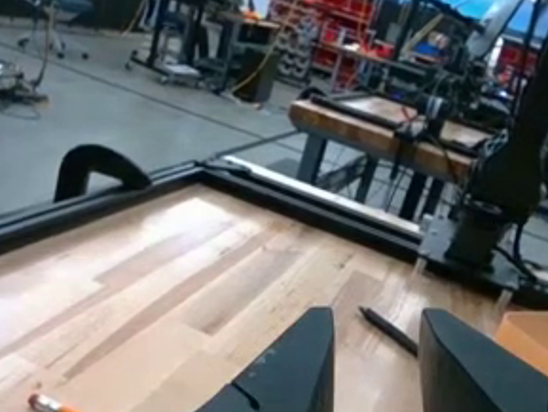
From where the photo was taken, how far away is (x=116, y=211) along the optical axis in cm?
65.3

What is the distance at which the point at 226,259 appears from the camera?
616 mm

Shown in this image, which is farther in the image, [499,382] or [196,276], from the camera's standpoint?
[196,276]

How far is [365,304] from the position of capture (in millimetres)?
602

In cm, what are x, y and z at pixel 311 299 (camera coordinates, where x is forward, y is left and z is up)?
(58.0, -3.7, -8.8)

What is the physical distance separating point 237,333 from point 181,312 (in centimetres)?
4.9

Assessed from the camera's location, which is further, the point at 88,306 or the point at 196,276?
the point at 196,276

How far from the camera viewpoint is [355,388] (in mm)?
455

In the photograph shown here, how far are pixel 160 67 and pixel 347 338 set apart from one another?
470.6 centimetres

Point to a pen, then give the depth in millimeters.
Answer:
(383, 327), 555 millimeters

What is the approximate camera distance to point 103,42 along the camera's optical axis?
17.225 feet

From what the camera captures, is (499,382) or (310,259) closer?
(499,382)

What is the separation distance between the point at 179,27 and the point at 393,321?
16.026 feet

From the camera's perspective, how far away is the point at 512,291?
70.1 centimetres

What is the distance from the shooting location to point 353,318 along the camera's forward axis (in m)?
0.567

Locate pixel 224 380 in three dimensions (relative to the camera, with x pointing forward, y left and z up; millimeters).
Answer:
(422, 33, -120)

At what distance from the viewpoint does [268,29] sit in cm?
482.4

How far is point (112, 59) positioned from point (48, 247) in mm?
4841
